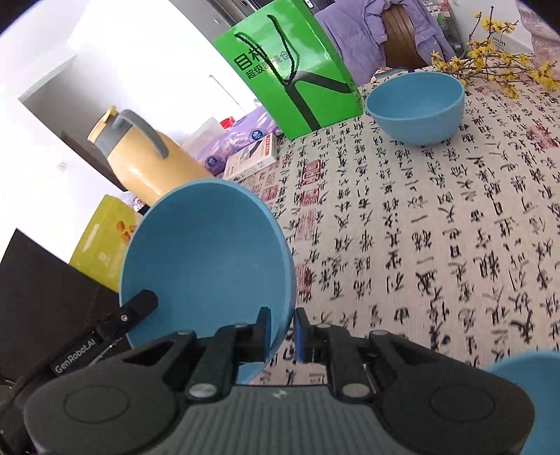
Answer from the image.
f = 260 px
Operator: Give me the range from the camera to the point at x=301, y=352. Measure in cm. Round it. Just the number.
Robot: 9
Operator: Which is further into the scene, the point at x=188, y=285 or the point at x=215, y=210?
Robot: point at x=188, y=285
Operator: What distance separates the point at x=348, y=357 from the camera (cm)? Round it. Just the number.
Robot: 7
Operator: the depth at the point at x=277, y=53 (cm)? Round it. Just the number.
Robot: 35
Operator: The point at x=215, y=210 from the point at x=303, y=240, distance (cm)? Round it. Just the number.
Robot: 19
